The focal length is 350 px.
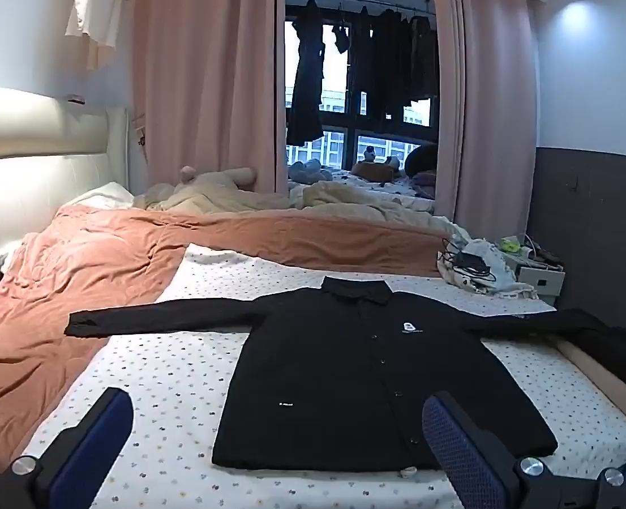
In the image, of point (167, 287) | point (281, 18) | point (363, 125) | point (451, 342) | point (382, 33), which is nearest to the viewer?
point (451, 342)

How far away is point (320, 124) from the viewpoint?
2.298 metres

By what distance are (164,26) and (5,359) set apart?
1956 millimetres

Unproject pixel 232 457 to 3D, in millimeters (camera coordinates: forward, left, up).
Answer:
(348, 88, -233)

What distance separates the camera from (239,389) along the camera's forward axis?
48.3cm

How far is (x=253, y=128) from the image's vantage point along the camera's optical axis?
6.052ft

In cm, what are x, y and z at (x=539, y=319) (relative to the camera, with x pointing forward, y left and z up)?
(74.4, -57.6, -14.2)

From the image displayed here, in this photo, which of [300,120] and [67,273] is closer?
[67,273]

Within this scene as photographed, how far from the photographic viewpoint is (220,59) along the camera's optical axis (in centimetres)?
169.2

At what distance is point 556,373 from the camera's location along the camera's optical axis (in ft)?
1.971

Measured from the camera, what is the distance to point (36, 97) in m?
0.975

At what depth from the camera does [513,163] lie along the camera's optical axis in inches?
77.80

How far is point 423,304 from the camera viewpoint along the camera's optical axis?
2.950 ft

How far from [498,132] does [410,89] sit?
2.366 ft

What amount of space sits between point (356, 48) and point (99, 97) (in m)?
1.784

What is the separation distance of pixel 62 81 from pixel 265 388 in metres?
1.625

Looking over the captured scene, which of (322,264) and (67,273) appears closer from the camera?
(67,273)

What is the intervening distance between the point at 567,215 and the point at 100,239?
2.441 m

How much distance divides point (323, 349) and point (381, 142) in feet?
8.224

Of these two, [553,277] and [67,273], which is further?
[553,277]

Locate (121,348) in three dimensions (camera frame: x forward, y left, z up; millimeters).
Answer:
(563, 351, -169)

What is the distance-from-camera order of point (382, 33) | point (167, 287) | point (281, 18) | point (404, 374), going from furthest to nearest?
1. point (382, 33)
2. point (281, 18)
3. point (167, 287)
4. point (404, 374)

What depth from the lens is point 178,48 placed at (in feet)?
5.395
